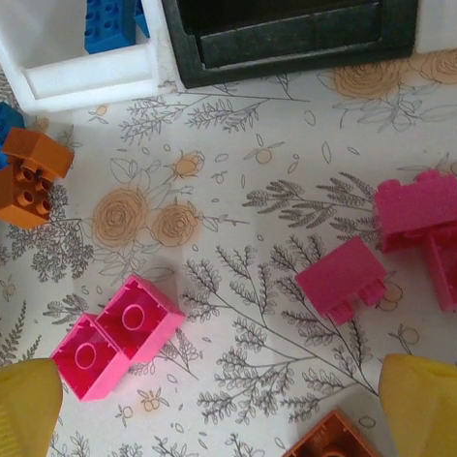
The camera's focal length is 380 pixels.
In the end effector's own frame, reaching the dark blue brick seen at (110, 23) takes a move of 73 millimeters to the left, 93 millimeters up and 232 millimeters forward.
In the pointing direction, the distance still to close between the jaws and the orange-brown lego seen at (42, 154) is 176 millimeters.
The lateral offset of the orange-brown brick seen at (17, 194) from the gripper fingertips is 125 millimeters to the left.
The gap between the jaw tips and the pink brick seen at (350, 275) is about 81 millimeters.
